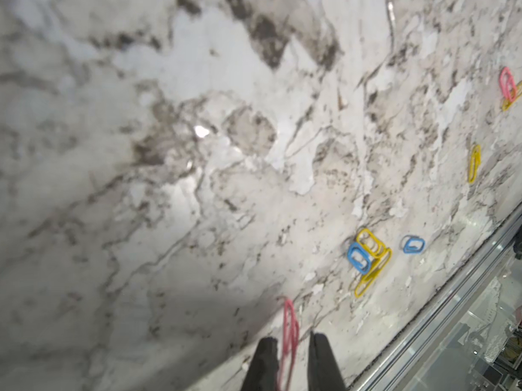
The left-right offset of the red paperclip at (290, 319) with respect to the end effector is 0.2 cm right.
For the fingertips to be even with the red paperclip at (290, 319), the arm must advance 1.4 cm.
